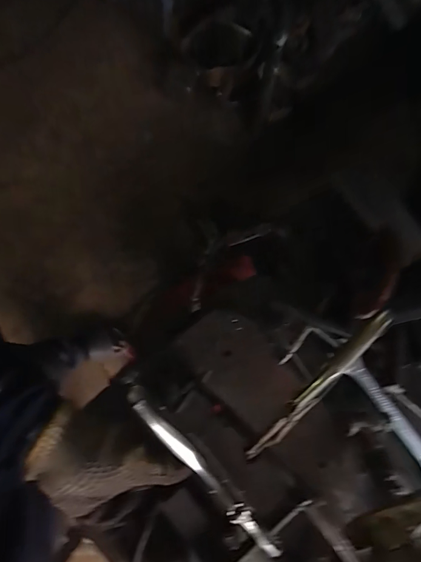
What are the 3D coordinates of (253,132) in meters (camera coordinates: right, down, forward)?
(0.162, -0.562, 1.451)

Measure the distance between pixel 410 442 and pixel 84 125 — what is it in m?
1.463

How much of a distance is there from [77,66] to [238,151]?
676 mm

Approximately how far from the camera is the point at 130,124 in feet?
4.844

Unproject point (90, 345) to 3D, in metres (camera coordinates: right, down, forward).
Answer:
(-0.384, 0.207, 1.226)

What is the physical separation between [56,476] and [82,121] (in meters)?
1.429

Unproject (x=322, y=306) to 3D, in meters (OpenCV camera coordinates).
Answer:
(0.140, 0.031, 0.478)

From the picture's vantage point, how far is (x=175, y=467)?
1.040ft

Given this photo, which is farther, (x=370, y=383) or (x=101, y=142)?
(x=101, y=142)

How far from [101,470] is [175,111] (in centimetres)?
141.3

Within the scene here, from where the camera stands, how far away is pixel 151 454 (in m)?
0.318

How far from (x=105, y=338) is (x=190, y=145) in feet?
2.589

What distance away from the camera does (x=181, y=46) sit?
4.760ft

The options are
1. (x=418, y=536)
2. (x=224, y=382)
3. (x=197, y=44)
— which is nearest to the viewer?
(x=418, y=536)

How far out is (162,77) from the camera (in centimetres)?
146.5

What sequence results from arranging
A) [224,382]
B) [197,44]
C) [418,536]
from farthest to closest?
[197,44] > [224,382] > [418,536]

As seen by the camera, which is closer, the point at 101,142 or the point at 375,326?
the point at 375,326

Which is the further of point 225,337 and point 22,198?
point 22,198

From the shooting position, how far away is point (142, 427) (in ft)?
1.088

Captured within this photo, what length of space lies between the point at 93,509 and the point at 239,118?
4.547 feet

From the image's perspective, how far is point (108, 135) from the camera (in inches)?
57.61

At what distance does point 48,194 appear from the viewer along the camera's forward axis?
140.5 centimetres

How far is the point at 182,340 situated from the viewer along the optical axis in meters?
0.446
